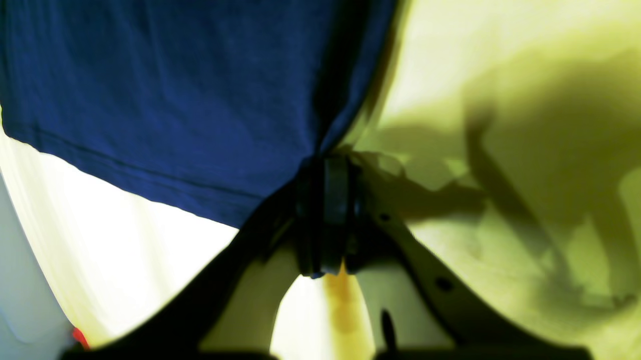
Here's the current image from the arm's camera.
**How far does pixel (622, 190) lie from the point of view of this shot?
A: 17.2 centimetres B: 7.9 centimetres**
B

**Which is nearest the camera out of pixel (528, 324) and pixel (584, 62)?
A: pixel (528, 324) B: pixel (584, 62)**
B

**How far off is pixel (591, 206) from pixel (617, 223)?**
0.9 centimetres.

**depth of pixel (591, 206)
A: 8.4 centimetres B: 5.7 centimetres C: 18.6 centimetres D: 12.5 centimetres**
A

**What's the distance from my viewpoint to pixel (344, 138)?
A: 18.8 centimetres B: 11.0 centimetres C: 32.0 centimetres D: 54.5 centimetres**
B

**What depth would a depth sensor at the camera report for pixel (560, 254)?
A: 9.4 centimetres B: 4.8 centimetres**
A

